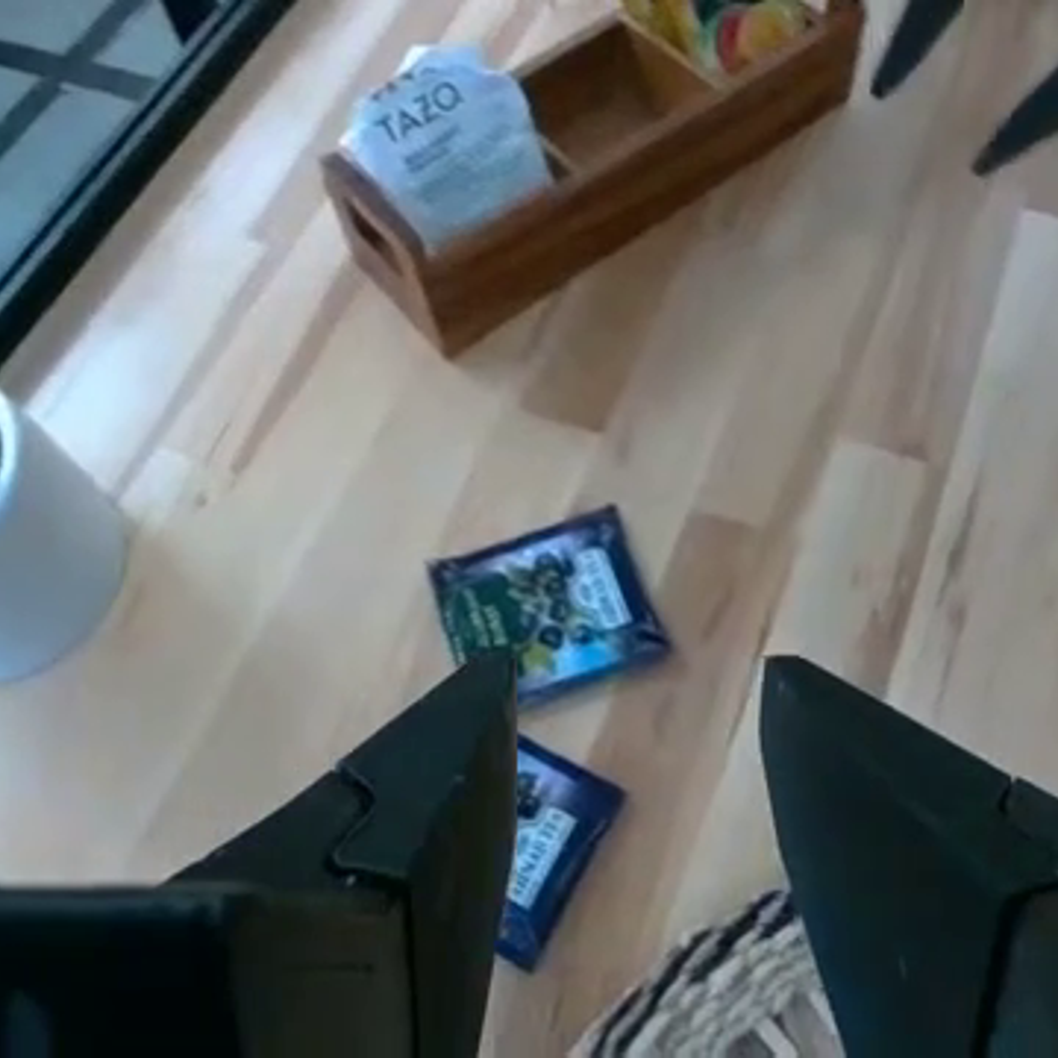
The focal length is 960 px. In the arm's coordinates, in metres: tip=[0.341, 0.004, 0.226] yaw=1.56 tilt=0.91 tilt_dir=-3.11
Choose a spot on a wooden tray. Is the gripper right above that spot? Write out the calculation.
Wooden tray: pixel (633, 142)
Going straight down, the gripper lands at: (650, 974)
Error right in the picture ~ 0.007 m
Error up in the picture ~ 0.313 m
Picture right, in the arm's axes = (cos(yaw), sin(yaw)) = (cos(1.56), sin(1.56)) = (0.011, 1.000)
Picture up, in the arm's axes = (-sin(yaw), cos(yaw)) = (-1.000, 0.011)
Move = error right * picture right + error up * picture up = 0.007 * (0.011, 1.000) + 0.313 * (-1.000, 0.011) = (-0.313, 0.010) m
Target = tip + move = (0.341, 0.004) + (-0.313, 0.010) = (0.028, 0.014) m
Distance to move = sqrt((-0.313)**2 + 0.010**2) = 0.313 m
Lined up (within 0.02 m)? 0.313 >= 0.02, so no
